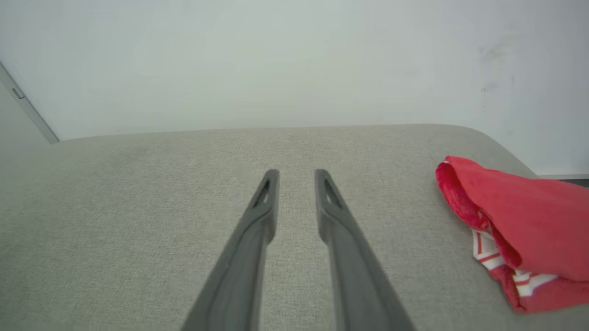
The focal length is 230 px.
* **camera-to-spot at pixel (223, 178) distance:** 14 inches
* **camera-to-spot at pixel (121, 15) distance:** 21 inches
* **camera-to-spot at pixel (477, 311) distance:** 8 inches
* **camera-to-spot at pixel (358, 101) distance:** 24 inches
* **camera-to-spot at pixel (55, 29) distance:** 22 inches
